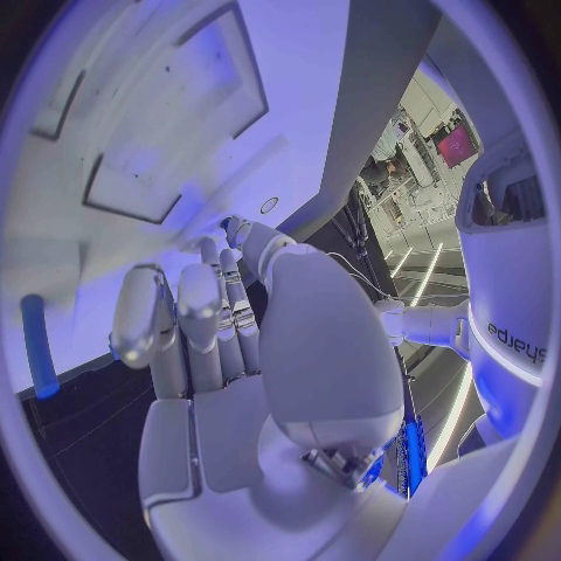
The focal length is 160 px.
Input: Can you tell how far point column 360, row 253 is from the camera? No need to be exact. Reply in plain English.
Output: The distance from the camera to point column 360, row 253 is 0.63 meters.
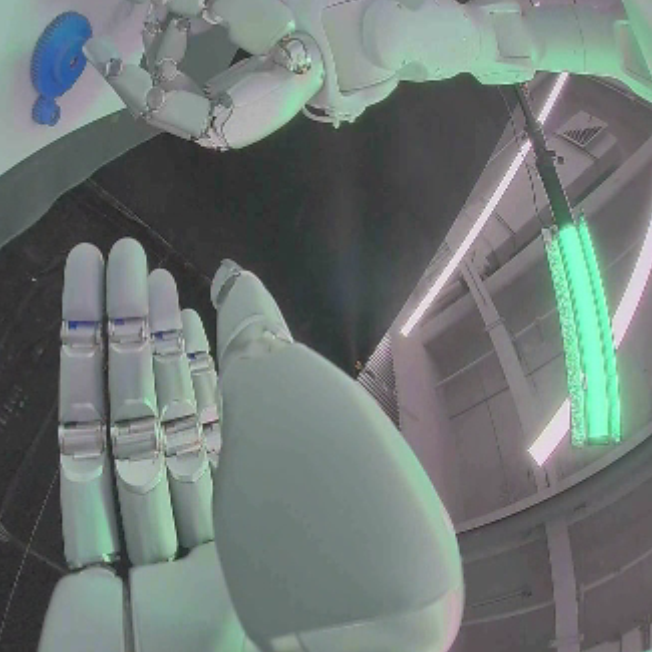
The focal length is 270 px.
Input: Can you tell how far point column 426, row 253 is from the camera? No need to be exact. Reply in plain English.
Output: The distance from the camera to point column 426, row 253 is 1.19 meters.
